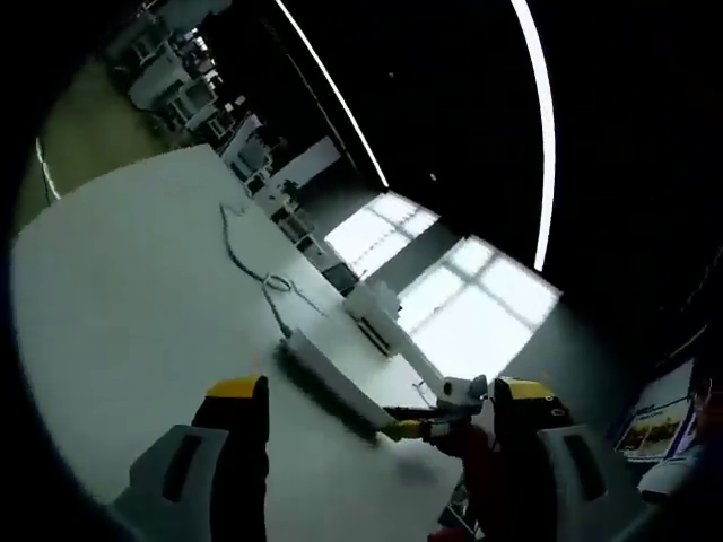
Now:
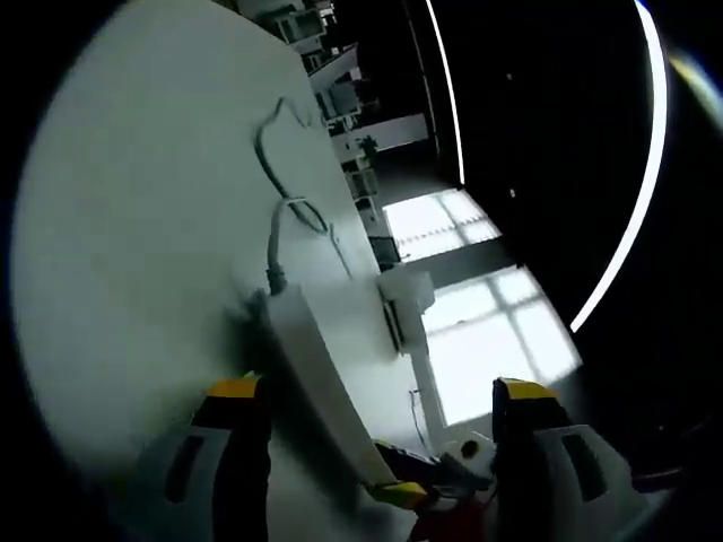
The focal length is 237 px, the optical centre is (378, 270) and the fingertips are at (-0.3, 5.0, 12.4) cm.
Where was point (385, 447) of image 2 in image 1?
[391, 408]
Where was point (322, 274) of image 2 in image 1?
[303, 318]
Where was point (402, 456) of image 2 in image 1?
[405, 410]
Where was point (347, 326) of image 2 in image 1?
[340, 351]
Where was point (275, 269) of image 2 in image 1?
[283, 325]
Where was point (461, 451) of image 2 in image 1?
[444, 392]
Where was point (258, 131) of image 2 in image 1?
[225, 244]
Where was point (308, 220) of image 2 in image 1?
[278, 287]
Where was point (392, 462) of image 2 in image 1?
[400, 413]
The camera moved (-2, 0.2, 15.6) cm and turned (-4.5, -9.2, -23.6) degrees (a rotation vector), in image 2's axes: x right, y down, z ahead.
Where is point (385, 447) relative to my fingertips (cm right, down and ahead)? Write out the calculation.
In image 1: (391, 408)
Lens distortion: too large to triangulate
Estimated depth ≈ 22.6 cm
Right of the camera ≈ 0.9 cm
Down from the camera ≈ 21.2 cm
Offset = (right, down, depth) − fingertips = (0.9, 21.2, 22.6) − (-0.3, 5.0, 12.4) = (1.2, 16.2, 10.2) cm
Between the fingers? no
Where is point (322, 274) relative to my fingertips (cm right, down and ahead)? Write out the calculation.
In image 1: (303, 318)
Lens distortion: too large to triangulate
Estimated depth ≈ 32.4 cm
Right of the camera ≈ -7.8 cm
Down from the camera ≈ 0.6 cm
Offset = (right, down, depth) − fingertips = (-7.8, 0.6, 32.4) − (-0.3, 5.0, 12.4) = (-7.5, -4.4, 20.0) cm
Between the fingers? no
